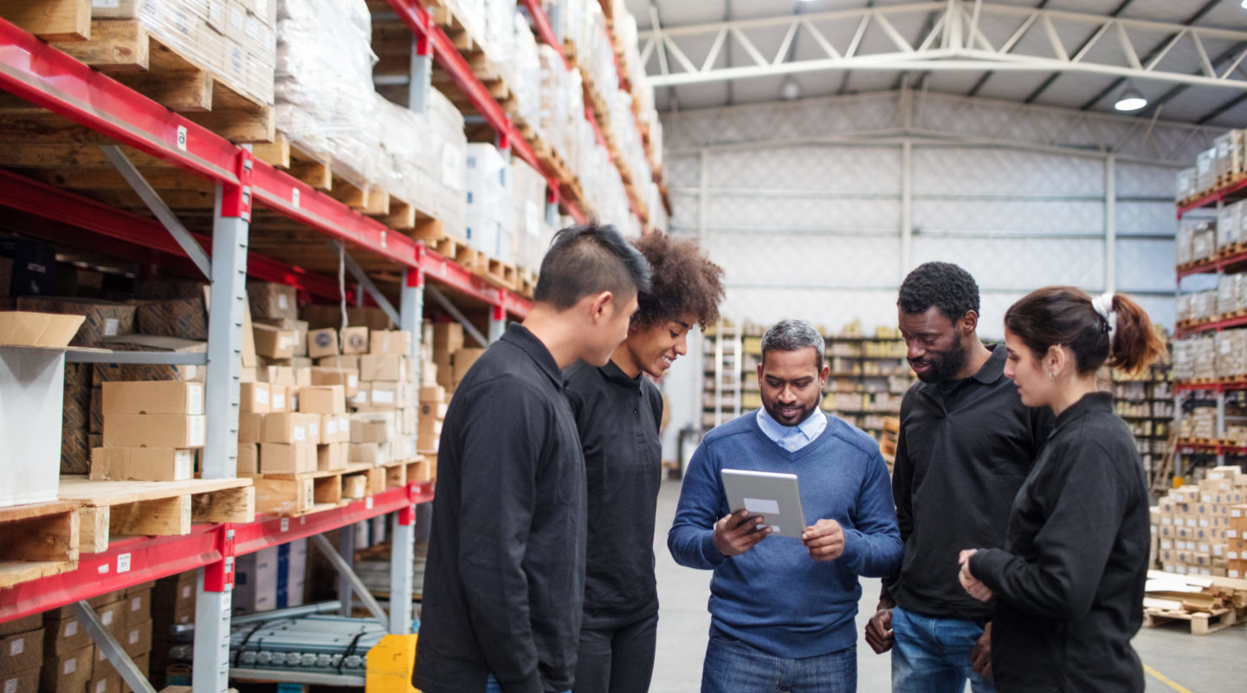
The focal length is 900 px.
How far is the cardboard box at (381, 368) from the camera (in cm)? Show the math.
Endpoints: (359, 369), (408, 369)
Physical span ≈ 26.0 cm
Span in pixels = 408 - 359 = 49 px
Depth = focal length * physical span / span in pixels = 900 * 26.0 / 49 = 477.6 cm
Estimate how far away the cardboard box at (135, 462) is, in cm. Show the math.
Endpoints: (90, 463), (194, 464)
Physical span ≈ 34.6 cm
Span in pixels = sqrt((194 - 90)^2 + (464 - 463)^2) = 104 px
Depth = focal length * physical span / span in pixels = 900 * 34.6 / 104 = 299.4 cm
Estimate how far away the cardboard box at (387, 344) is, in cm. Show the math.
Endpoints: (369, 341), (410, 343)
Physical span ≈ 22.6 cm
Span in pixels = sqrt((410 - 369)^2 + (343 - 341)^2) = 41 px
Depth = focal length * physical span / span in pixels = 900 * 22.6 / 41 = 496.1 cm
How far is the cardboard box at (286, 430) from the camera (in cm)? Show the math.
Endpoints: (261, 427), (319, 428)
Physical span ≈ 23.8 cm
Span in pixels = sqrt((319 - 261)^2 + (428 - 427)^2) = 58 px
Depth = focal length * physical span / span in pixels = 900 * 23.8 / 58 = 369.3 cm
